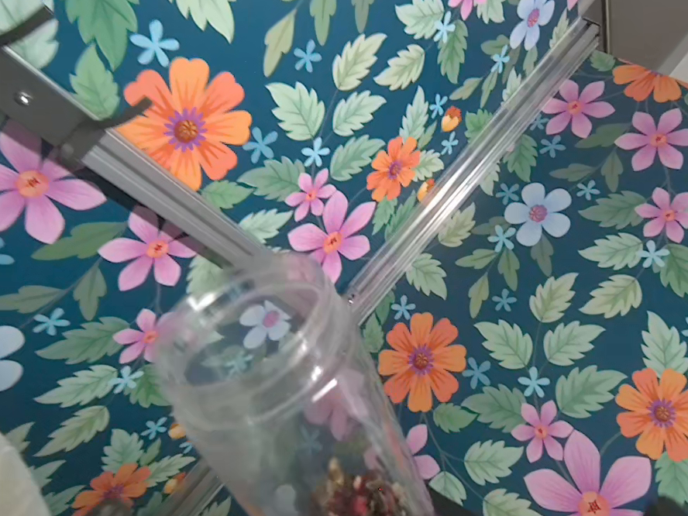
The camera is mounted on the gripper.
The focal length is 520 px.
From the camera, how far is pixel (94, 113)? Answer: Looking through the camera, pixel (94, 113) is about 0.418 metres away.
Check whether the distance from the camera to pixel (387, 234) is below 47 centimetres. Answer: no
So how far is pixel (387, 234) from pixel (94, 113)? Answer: The estimated distance from pixel (94, 113) to pixel (387, 234) is 0.398 metres.
